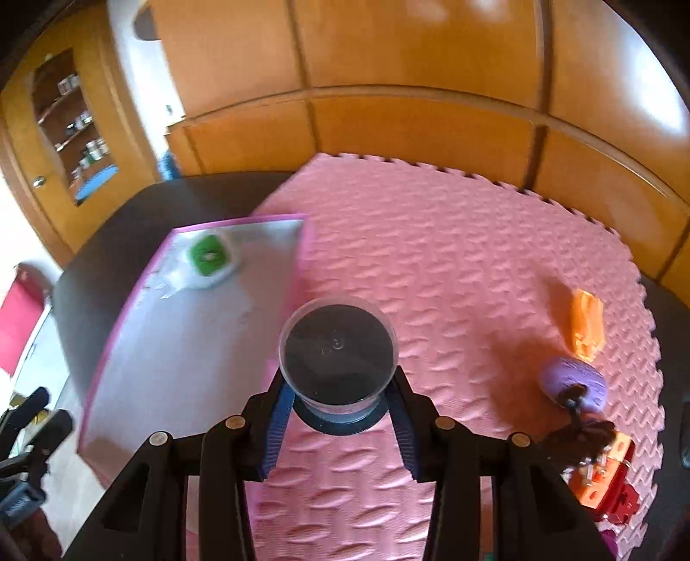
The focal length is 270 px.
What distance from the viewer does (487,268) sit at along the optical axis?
23.7 centimetres

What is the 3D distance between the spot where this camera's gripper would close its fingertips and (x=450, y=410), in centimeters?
9.5

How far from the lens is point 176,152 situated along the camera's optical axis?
1.936 ft

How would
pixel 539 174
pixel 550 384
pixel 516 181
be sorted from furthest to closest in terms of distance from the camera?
pixel 516 181 > pixel 539 174 > pixel 550 384

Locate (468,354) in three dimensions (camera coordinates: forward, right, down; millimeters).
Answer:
(189, 101, 42)

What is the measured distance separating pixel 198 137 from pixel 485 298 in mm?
716

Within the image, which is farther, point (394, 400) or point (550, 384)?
point (550, 384)

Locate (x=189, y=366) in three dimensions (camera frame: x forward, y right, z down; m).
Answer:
(0.202, -0.132, 0.057)

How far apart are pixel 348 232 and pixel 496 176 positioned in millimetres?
274

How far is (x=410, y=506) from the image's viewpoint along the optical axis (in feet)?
0.422

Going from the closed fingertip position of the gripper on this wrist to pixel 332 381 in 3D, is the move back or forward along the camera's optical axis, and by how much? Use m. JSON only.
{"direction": "back", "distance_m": 0.042}

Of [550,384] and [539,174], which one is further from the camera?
[539,174]

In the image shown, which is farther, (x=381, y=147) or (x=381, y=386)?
(x=381, y=147)

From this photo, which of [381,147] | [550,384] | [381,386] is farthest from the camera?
[381,147]

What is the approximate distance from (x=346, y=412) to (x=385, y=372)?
0.022 metres

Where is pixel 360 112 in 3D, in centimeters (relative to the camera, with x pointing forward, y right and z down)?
(35.2, 3.3, -30.8)

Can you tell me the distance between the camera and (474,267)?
0.238 m

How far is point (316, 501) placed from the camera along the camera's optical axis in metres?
0.137

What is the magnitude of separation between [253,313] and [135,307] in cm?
14.7

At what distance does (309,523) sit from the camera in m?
0.127

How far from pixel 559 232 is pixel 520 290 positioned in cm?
15.1

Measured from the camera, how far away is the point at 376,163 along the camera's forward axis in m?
0.387

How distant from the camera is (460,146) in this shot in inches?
12.92

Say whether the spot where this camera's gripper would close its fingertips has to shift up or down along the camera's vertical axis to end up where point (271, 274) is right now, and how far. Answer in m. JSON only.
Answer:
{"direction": "up", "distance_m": 0.063}

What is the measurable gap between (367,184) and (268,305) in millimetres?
229

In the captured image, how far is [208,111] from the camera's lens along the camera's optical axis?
0.441m

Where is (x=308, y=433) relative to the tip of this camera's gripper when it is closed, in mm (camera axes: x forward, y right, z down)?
(39, -23, 55)
